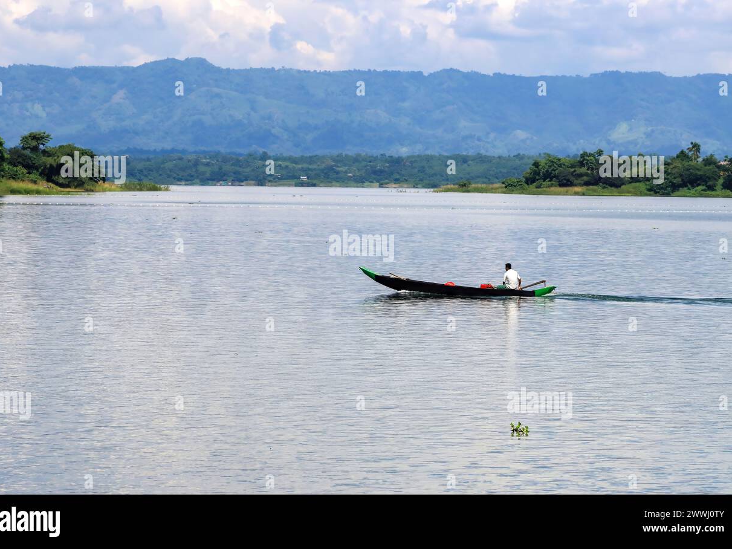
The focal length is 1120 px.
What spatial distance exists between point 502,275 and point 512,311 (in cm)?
2237

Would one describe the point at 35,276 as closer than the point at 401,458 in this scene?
No

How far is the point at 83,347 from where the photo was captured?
39585 mm

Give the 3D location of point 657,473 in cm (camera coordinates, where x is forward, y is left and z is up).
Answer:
(2424, -627, -427)

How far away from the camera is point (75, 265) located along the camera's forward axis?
7561 centimetres

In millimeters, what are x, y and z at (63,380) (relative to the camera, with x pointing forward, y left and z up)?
(33339, 8966, -3147)

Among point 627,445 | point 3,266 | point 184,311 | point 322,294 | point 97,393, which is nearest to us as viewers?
point 627,445

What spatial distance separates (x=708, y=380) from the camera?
115ft

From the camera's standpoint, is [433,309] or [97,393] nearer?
[97,393]

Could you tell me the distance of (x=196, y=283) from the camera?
6427 centimetres

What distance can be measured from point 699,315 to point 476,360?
59.2 ft

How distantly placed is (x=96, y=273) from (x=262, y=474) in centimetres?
4855

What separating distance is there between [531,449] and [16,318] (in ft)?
91.8

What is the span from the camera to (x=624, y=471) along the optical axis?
24.3 meters

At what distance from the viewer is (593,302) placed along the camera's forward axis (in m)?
57.4

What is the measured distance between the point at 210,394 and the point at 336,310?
21.1 m

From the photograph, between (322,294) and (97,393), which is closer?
(97,393)

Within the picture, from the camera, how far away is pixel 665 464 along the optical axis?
2493cm

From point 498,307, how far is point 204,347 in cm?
1901

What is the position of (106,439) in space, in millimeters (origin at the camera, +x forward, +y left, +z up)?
(26444, 6115, -3876)

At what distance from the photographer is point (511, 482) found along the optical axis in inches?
920

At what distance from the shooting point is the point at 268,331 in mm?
44766
